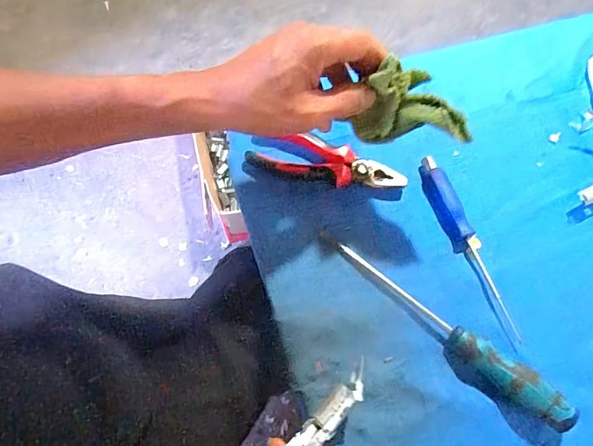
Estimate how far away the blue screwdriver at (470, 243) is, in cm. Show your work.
Opposite edges: (422, 158), (517, 348)
Physical size across the view ≈ 20.4 cm
Apparent size = sqrt((517 - 422)^2 + (348 - 158)^2) = 212 px
Focal length ≈ 430 px
Distance from the camera = focal length * physical size / apparent size = 430 * 20.4 / 212 = 41.4 cm
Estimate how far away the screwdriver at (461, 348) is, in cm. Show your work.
Opposite edges: (326, 232), (556, 445)
Physical size across the view ≈ 27.2 cm
Apparent size = sqrt((556 - 326)^2 + (445 - 232)^2) = 313 px
Distance from the camera = focal length * physical size / apparent size = 430 * 27.2 / 313 = 37.4 cm
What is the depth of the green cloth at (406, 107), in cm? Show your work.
Opposite edges: (349, 120), (466, 120)
Physical size across the view ≈ 9.4 cm
Apparent size = 466 - 349 = 117 px
Distance from the camera = focal length * physical size / apparent size = 430 * 9.4 / 117 = 34.5 cm
